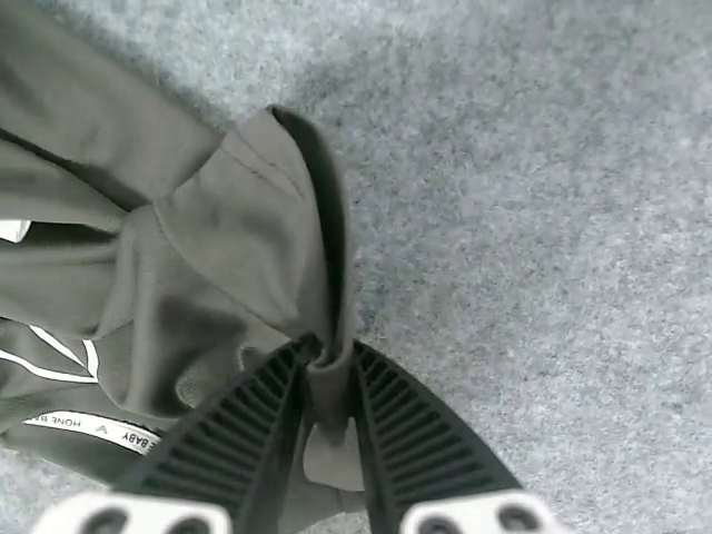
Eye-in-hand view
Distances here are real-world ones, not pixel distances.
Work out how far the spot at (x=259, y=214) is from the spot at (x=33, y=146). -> 83 mm
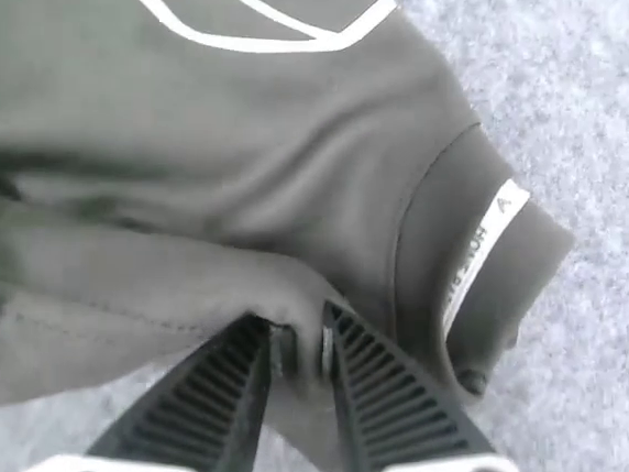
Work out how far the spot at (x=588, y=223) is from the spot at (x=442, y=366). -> 96 mm
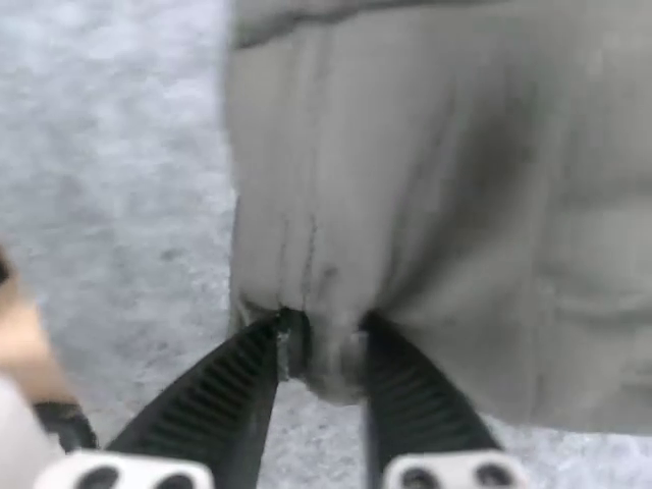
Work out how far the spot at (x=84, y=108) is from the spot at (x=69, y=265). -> 35 mm
